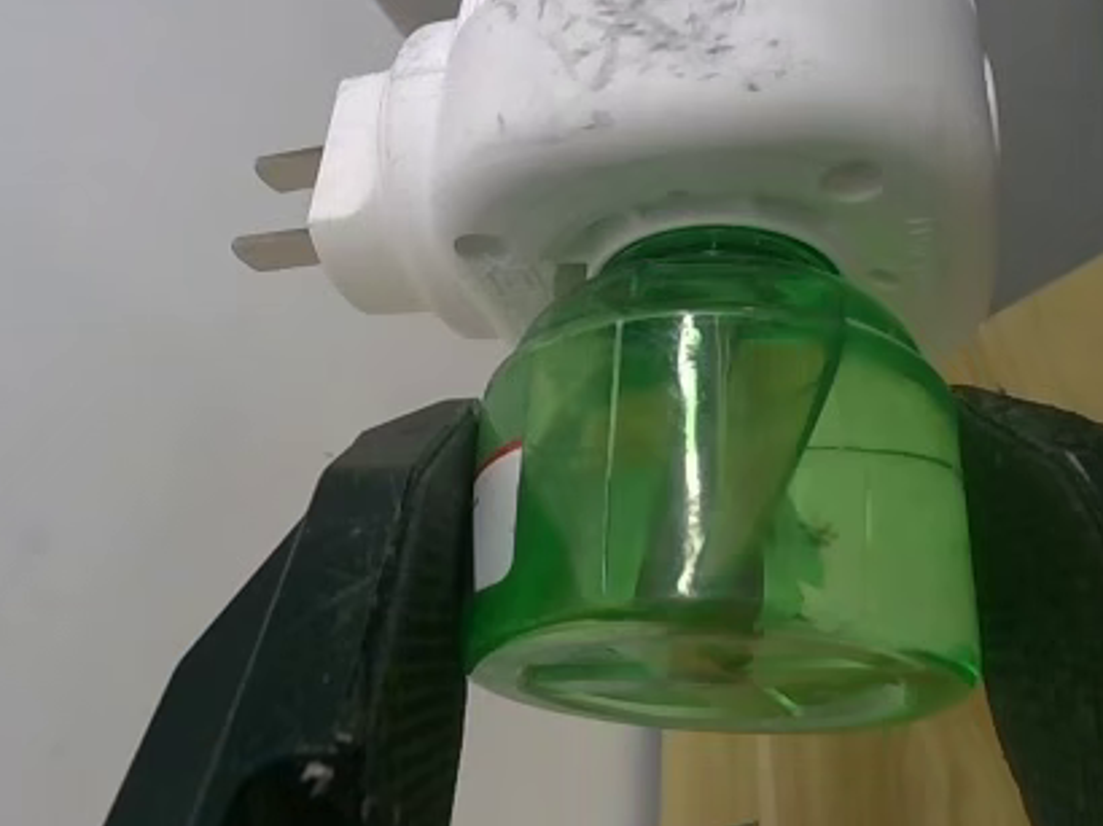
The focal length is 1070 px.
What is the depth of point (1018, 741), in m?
0.078
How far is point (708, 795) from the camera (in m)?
0.400
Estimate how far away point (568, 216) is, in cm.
8.9
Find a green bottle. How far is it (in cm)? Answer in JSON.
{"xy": [722, 542], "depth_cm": 7.1}
